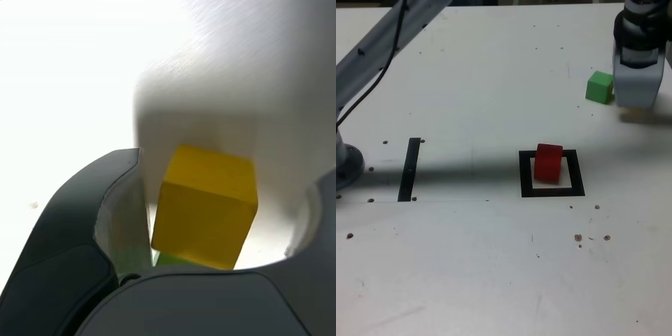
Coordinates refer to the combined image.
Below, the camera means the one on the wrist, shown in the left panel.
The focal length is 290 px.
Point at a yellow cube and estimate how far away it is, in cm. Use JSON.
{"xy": [206, 208], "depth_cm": 11.3}
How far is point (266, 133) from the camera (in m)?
0.14
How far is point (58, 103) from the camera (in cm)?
16.1
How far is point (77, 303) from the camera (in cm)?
6.1
